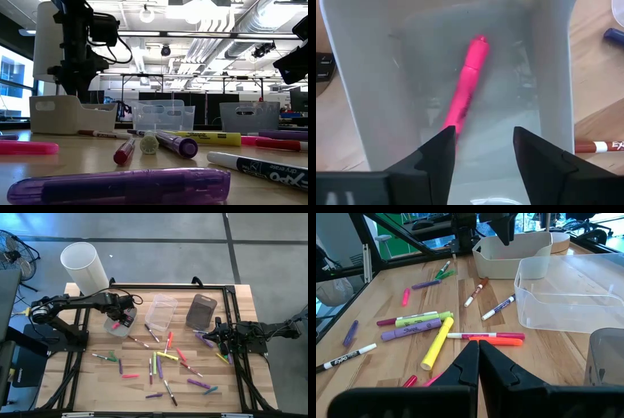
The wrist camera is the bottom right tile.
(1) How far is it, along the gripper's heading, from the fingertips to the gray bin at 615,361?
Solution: 2.3 inches along the approach axis.
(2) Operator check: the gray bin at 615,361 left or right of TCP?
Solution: Pretty sure it's right.
